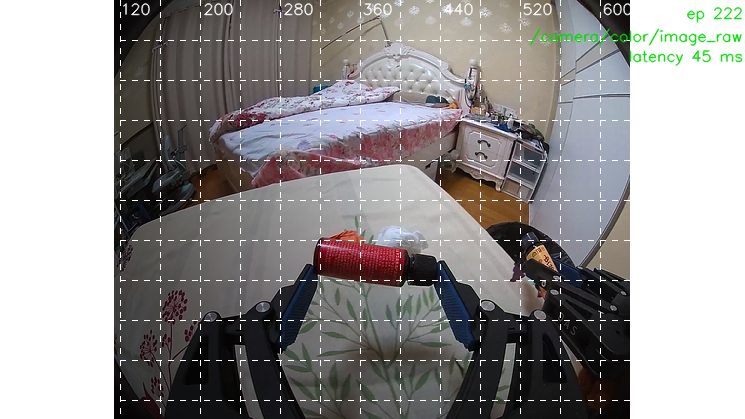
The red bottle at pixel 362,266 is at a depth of 10.6 cm.
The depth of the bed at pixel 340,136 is 66.7 cm.
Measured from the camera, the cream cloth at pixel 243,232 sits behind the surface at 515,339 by 18.5 cm.
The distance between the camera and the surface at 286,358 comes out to 12.2 cm.
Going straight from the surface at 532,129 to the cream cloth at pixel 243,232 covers 200.6 cm.
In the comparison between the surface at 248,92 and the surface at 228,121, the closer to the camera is the surface at 228,121.
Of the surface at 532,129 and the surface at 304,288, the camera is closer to the surface at 304,288.
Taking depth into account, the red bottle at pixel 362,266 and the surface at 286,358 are 11.6 cm apart.
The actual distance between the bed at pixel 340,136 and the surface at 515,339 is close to 72.5 cm.
